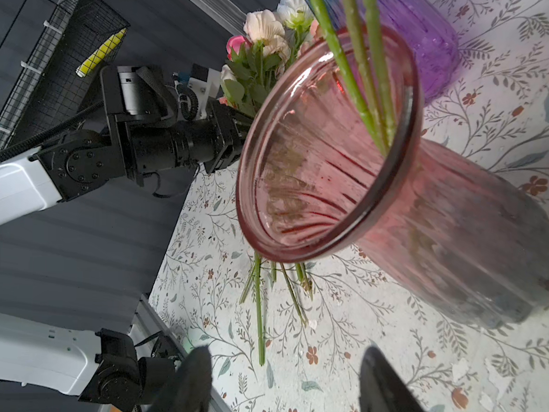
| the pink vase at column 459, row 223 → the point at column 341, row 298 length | 220 millimeters |
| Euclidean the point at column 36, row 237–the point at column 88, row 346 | 345 millimeters |
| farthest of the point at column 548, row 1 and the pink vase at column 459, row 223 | the point at column 548, row 1 |
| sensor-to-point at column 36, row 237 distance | 676 millimeters |
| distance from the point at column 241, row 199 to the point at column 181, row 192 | 729 millimeters |
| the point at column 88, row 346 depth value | 458 millimeters |
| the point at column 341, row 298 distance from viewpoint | 353 millimeters |
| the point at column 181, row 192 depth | 845 millimeters |
